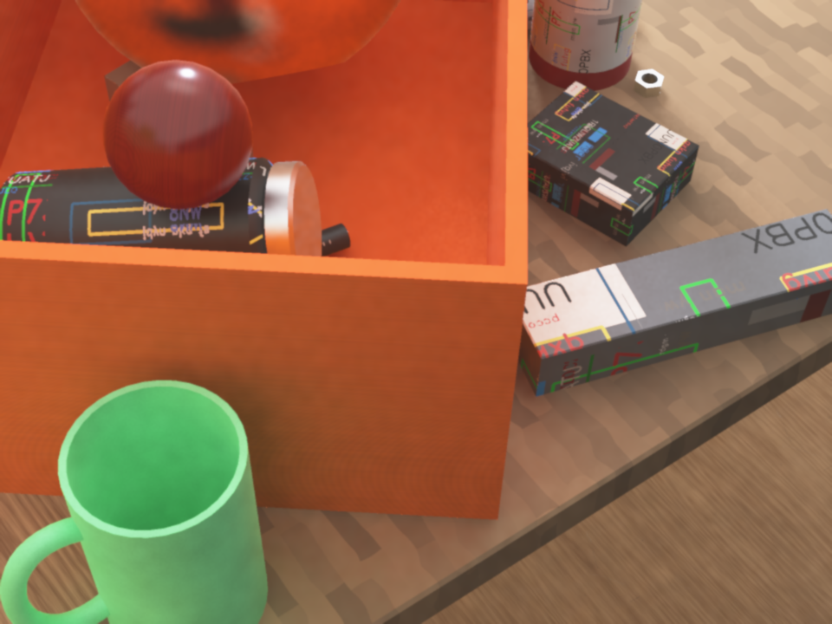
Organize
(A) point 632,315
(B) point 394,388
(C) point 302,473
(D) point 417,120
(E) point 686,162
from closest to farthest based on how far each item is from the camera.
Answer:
(B) point 394,388
(C) point 302,473
(A) point 632,315
(E) point 686,162
(D) point 417,120

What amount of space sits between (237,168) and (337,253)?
147mm

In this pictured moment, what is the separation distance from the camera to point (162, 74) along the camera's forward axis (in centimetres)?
56.9

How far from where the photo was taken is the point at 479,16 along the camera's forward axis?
0.86m

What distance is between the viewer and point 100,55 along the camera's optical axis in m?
0.83

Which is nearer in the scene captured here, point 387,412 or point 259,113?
point 387,412

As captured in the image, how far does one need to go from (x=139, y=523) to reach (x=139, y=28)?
0.25m

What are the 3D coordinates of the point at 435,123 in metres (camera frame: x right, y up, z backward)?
(0.012, 0.114, -0.792)

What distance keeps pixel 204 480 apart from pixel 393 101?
313mm

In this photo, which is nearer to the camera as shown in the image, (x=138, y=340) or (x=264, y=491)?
(x=138, y=340)

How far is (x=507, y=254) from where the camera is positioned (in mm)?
499

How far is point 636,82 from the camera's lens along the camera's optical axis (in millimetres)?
814

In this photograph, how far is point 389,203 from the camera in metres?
0.75

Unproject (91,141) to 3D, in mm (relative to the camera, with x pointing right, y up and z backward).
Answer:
(-192, 101, -776)

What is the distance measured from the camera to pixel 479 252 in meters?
0.72

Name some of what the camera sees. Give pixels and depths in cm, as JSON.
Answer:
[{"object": "nut", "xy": [652, 85], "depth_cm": 81.1}, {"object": "box", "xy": [605, 162], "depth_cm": 73.5}]

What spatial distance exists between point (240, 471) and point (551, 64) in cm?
40.6

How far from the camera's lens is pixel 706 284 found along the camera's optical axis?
674 millimetres
